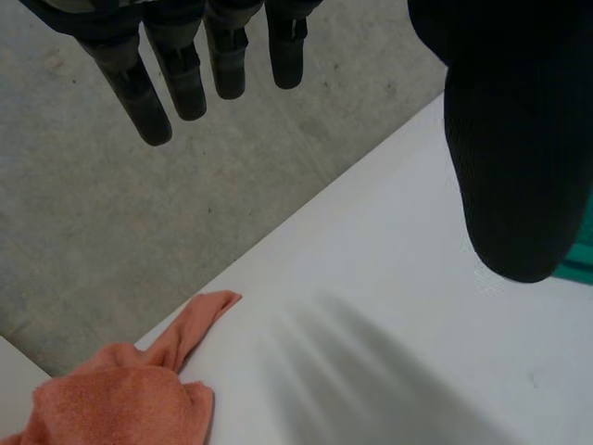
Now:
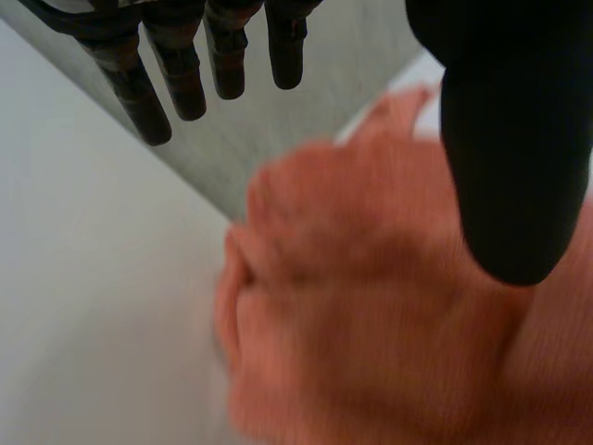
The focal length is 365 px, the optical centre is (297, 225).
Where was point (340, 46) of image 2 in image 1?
[186, 222]
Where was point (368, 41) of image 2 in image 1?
[211, 218]
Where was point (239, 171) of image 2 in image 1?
[80, 325]
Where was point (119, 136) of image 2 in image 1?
out of view
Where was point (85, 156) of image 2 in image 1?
out of view
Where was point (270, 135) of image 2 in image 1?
[115, 293]
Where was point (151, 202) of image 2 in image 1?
out of view
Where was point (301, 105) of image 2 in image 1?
[147, 268]
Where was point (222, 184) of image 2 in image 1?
[61, 337]
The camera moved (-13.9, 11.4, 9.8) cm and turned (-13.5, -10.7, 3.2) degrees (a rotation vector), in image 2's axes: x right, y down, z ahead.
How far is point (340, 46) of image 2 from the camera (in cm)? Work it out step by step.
Match in image 1: (186, 222)
Lens distortion: small
Corrected for the turn = (186, 222) rotated by (13.5, 10.7, -3.2) degrees = (253, 140)
Disparity in y = 140 - 46 = 94 px
Pixels from centre = 140 - 225 = -85 px
Depth = (focal length × move down - pixels from centre × move ahead) / disparity = (365 × 11.4 - (-85) × 9.8) / 94 = (4161 - (-833)) / 94 = 4994 / 94 = 53.1 cm
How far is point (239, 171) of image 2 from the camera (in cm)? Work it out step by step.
Match in image 1: (80, 325)
Lens distortion: small
Corrected for the turn = (80, 325) rotated by (13.5, 10.7, -3.2) degrees = (173, 241)
Disparity in y = 241 - 171 = 70 px
Pixels from centre = 241 - 225 = 16 px
Depth = (focal length × move down - pixels from centre × move ahead) / disparity = (365 × 11.4 - 16 × 9.8) / 70 = (4161 - 156.8) / 70 = 4004.2 / 70 = 57.2 cm
